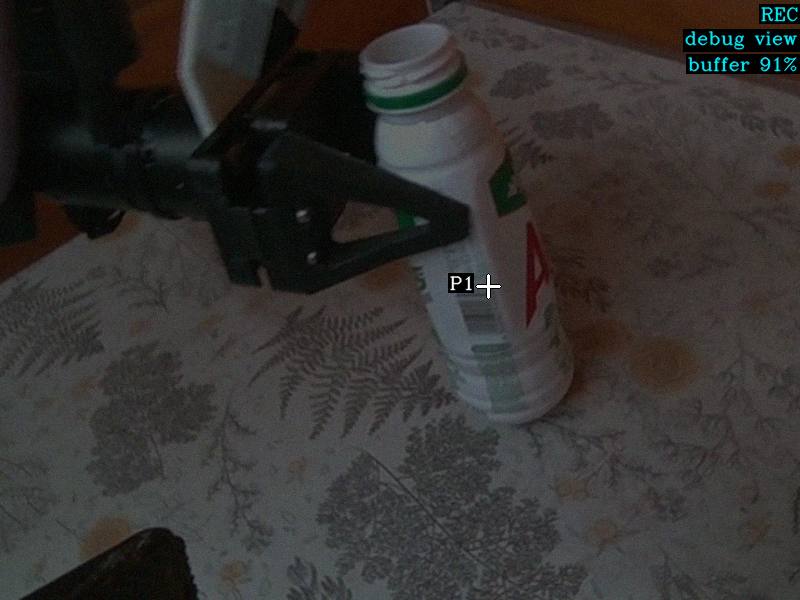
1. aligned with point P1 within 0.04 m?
no
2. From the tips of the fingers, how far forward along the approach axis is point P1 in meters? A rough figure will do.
About 0.21 m along the axis.
